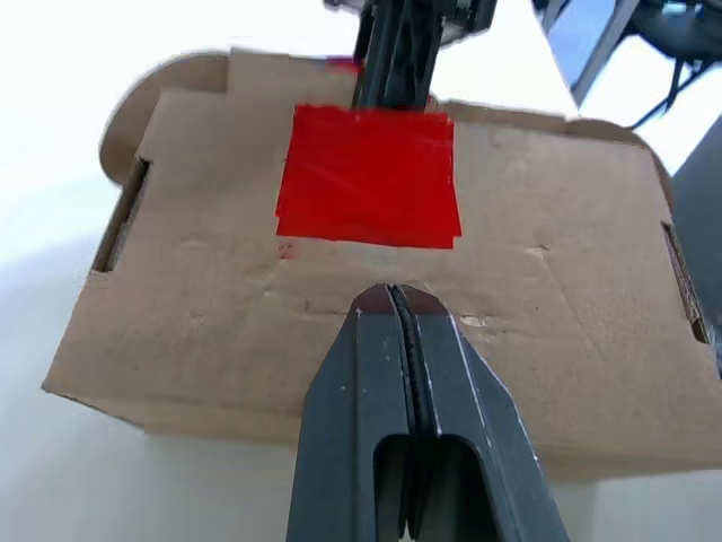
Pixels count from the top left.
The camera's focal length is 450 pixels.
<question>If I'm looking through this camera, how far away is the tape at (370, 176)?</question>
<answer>Depth: 4.9 inches.</answer>
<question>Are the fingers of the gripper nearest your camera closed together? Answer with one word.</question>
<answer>Yes</answer>
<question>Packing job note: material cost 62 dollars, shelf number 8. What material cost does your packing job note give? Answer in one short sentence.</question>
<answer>The material cost is 62 dollars.</answer>
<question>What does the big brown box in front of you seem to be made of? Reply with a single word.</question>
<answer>Cardboard</answer>
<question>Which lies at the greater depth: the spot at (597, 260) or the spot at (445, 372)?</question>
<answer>The spot at (597, 260) is the more distant one.</answer>
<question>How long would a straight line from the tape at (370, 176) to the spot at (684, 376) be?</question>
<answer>3.6 inches</answer>
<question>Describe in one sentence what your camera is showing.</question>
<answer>A dark gripper points at a brown box with a red patch on it, resting on a white surface, while another dark mechanical part reaches in from the top.</answer>
